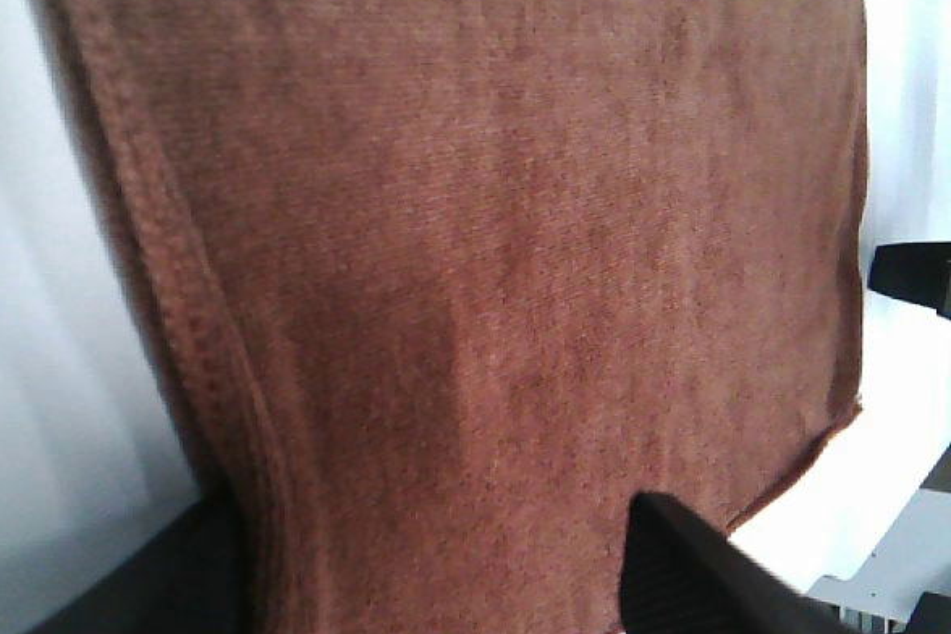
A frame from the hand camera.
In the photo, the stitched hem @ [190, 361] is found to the left of the gripper.
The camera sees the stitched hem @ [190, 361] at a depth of 10.5cm.
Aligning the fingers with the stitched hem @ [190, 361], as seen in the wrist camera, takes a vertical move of 3.3cm up.
